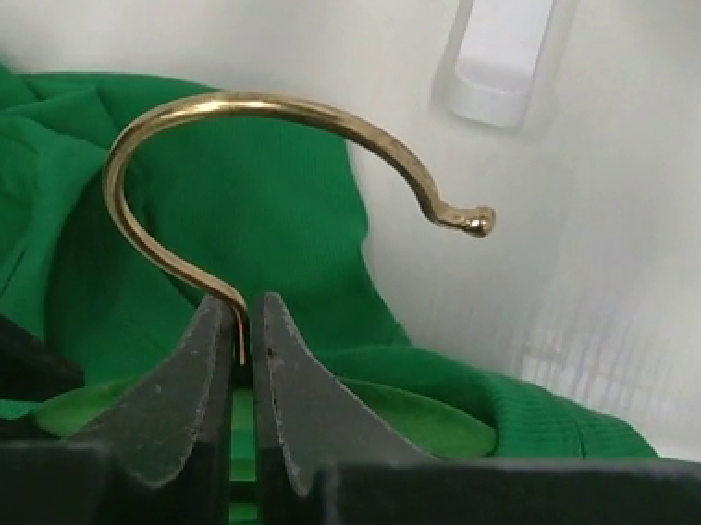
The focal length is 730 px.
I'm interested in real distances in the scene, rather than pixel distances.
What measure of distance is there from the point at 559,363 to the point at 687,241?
0.216ft

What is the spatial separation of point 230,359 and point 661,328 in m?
0.218

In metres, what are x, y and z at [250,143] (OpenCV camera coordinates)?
(-0.039, -0.047, 0.281)

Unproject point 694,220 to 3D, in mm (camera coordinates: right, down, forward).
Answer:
(128, -16, 286)

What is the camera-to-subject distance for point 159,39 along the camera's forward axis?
0.303 m

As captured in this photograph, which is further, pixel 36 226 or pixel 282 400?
pixel 36 226

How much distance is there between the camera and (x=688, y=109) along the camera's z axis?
0.290 metres

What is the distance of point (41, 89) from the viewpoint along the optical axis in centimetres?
29.1

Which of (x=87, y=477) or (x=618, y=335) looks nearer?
(x=87, y=477)

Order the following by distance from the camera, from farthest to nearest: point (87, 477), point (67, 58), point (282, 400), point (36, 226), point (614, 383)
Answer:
point (67, 58)
point (614, 383)
point (36, 226)
point (282, 400)
point (87, 477)

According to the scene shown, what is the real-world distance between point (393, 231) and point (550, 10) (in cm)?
10.3

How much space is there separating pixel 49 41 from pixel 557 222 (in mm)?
229

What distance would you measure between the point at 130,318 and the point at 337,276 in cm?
7.8

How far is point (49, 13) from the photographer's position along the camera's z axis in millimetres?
306

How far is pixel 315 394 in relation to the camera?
0.313ft

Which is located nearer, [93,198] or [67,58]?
[93,198]

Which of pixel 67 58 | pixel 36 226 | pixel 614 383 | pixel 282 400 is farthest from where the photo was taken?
pixel 67 58

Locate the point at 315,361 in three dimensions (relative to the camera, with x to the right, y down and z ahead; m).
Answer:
(-0.005, 0.014, 0.108)

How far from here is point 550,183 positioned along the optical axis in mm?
289

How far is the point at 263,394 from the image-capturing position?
0.313 ft

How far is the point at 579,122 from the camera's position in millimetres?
291

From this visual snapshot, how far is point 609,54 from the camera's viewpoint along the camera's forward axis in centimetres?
29.3
